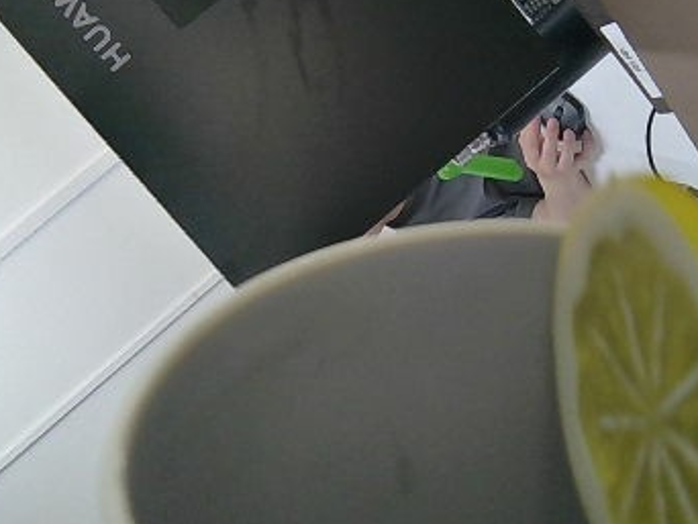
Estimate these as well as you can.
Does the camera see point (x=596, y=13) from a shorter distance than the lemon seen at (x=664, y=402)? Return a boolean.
False
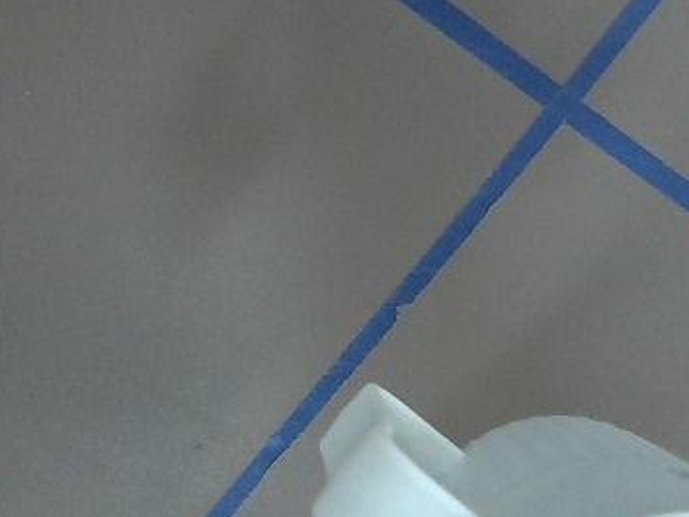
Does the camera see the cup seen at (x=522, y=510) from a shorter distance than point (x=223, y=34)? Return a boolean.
True
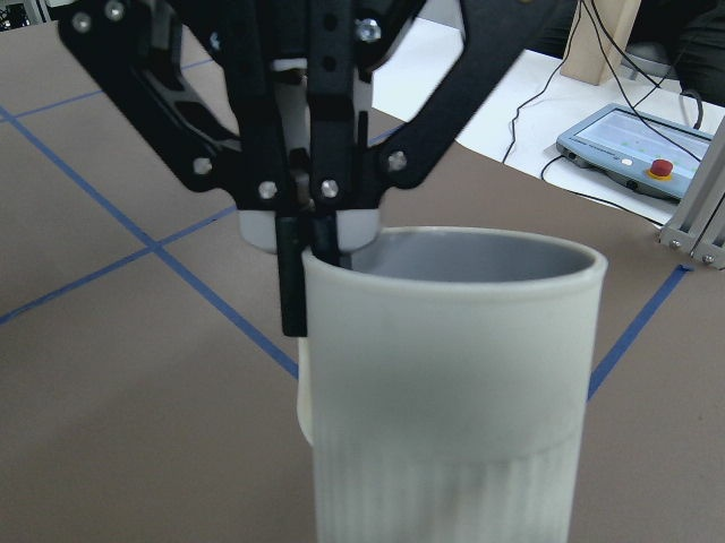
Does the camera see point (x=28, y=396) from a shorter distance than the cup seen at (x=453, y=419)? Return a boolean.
False
